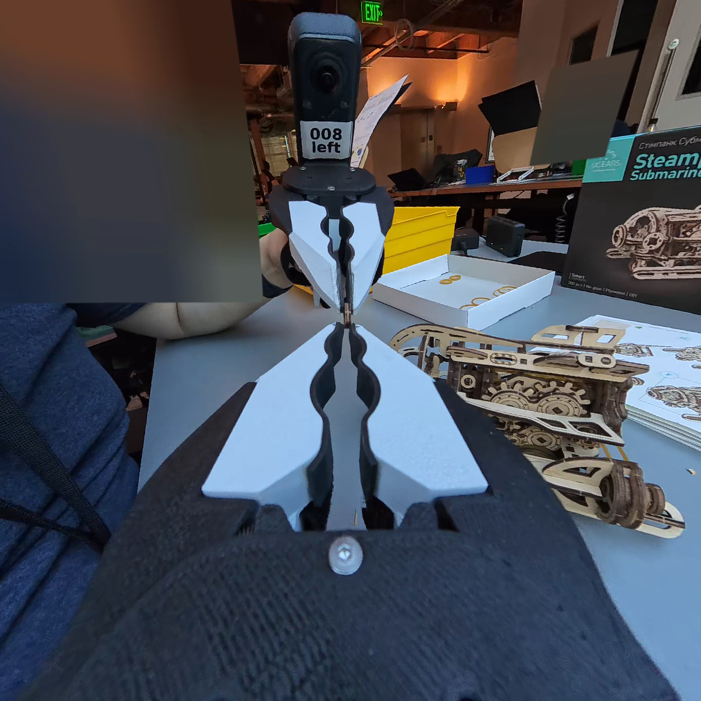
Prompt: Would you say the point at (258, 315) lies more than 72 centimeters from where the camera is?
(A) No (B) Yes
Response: A

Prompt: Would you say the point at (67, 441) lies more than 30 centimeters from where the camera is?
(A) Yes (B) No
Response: B

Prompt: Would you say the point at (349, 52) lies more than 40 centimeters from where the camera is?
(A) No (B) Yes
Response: A

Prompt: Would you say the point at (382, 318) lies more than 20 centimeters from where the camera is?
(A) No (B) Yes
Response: B

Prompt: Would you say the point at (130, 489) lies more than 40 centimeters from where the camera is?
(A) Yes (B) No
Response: B

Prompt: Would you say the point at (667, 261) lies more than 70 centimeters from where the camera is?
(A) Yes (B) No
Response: B

